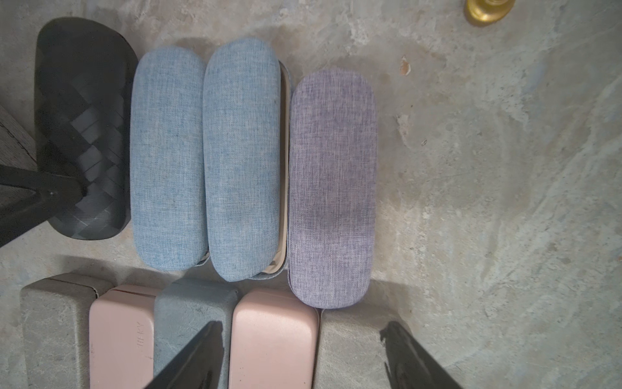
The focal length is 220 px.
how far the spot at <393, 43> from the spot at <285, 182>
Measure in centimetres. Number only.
12.8

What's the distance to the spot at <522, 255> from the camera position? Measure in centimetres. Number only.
16.6

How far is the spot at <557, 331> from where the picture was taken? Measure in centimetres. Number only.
16.7

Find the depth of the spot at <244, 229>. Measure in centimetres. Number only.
15.7

